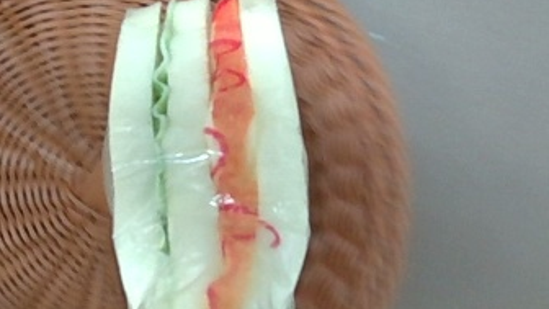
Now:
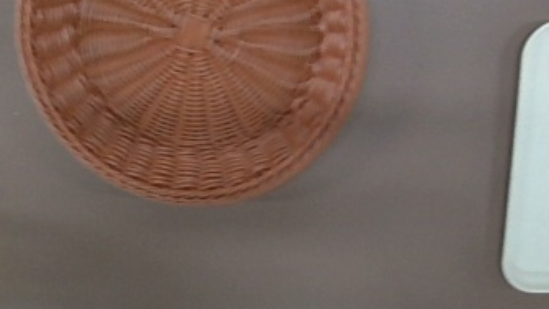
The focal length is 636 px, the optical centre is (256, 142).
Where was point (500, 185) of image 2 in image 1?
out of view
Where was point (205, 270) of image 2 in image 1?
out of view
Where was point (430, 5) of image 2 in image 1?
[487, 268]
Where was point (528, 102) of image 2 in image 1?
out of view
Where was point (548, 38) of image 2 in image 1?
out of view
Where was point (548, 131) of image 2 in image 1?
out of view
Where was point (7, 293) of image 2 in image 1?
out of view
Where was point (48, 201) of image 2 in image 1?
out of view
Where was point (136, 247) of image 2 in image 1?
out of view
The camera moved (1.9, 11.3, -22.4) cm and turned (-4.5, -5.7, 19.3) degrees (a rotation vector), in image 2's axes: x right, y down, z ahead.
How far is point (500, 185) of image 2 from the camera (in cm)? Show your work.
Match in image 1: out of view, so can't triangulate
Depth by eye: about 60.4 cm
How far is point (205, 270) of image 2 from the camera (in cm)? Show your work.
Match in image 1: out of view, so can't triangulate
Depth by eye: about 64.3 cm
